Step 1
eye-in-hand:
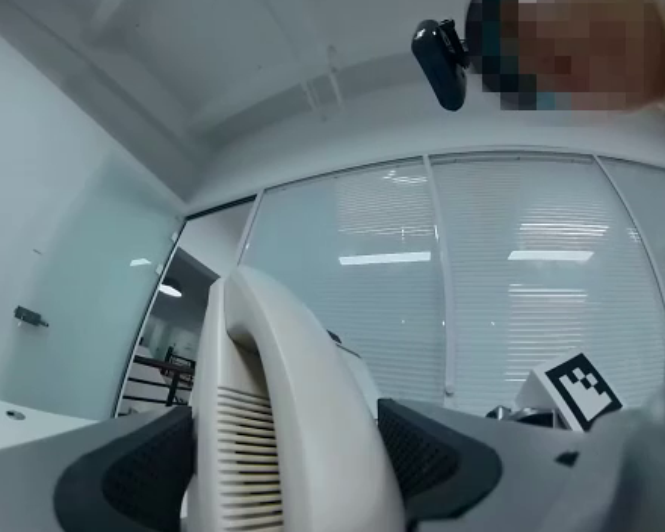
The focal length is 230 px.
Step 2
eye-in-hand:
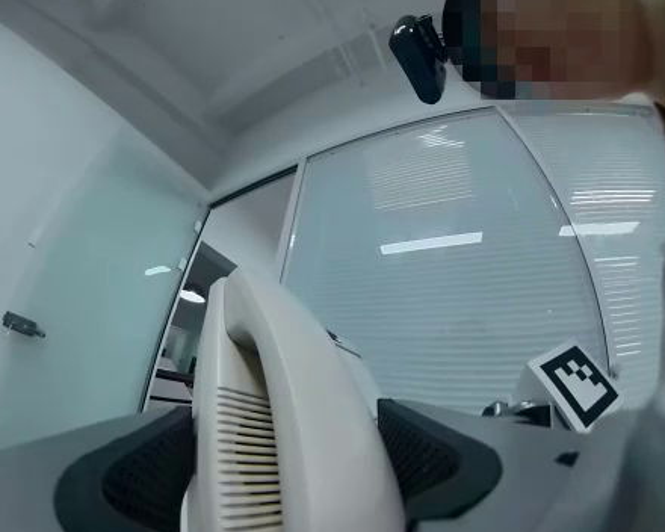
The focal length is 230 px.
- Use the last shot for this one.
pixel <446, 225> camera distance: 0.8 m
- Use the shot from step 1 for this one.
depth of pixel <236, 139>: 2.2 m
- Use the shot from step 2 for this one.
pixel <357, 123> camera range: 1.3 m
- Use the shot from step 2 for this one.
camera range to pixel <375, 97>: 1.4 m
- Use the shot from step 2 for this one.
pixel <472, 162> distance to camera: 0.9 m
